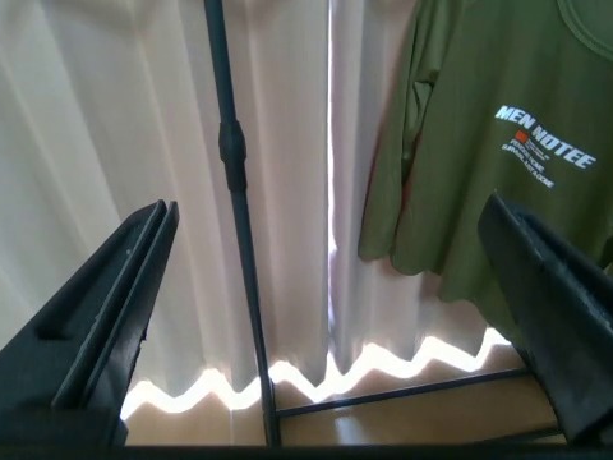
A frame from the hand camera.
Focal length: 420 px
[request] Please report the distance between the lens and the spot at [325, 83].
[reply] 659 mm.
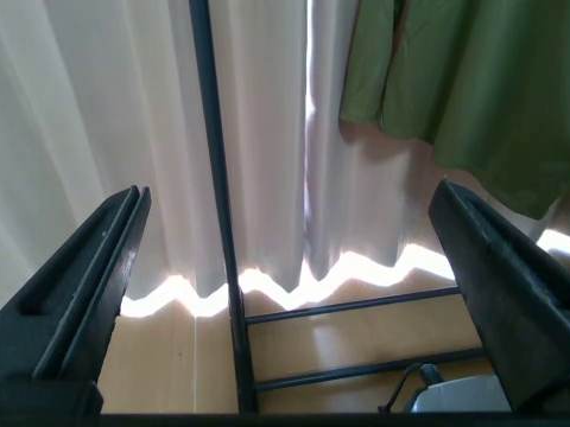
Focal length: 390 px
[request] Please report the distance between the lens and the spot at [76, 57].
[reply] 584 mm.
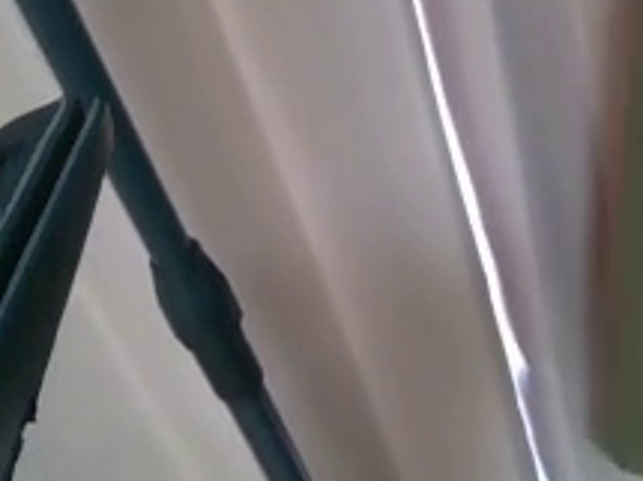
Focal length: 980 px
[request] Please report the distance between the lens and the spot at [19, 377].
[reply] 131 mm.
